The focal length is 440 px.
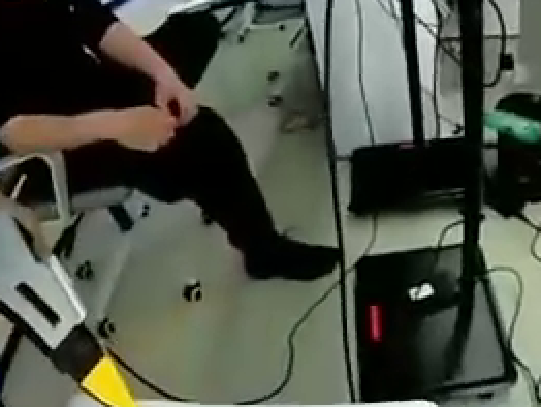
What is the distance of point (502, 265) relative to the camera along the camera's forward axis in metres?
1.072

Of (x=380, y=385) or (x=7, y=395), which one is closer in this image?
(x=380, y=385)

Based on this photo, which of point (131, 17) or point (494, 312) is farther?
point (131, 17)

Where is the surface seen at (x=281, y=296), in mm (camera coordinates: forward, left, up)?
(1236, -29, -266)

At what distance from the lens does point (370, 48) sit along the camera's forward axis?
1353 mm

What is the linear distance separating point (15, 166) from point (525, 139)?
4.618 feet

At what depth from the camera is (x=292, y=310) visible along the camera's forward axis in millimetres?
1186

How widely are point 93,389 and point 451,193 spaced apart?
1266mm

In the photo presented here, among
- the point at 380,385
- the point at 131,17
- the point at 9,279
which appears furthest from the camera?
the point at 131,17

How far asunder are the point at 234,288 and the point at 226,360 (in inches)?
9.79

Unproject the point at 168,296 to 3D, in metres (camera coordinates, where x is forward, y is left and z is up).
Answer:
(1.369, 0.339, -0.291)

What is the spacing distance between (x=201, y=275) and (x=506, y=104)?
3.664ft

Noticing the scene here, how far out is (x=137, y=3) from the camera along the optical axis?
2.435 m

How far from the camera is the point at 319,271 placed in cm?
122.8

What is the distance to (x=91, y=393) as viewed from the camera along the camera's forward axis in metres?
0.188

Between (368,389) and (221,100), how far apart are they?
191.9cm

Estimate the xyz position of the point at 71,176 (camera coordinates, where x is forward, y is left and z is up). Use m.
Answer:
(0.968, 0.482, 0.072)

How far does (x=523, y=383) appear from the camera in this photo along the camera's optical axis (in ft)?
2.635

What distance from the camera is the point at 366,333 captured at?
99.0 cm

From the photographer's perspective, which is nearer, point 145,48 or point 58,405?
point 145,48

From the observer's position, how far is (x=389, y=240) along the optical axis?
49.91 inches

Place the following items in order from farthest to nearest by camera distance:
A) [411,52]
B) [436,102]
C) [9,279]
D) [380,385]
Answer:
1. [436,102]
2. [411,52]
3. [380,385]
4. [9,279]

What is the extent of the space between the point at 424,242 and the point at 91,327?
1.117 m
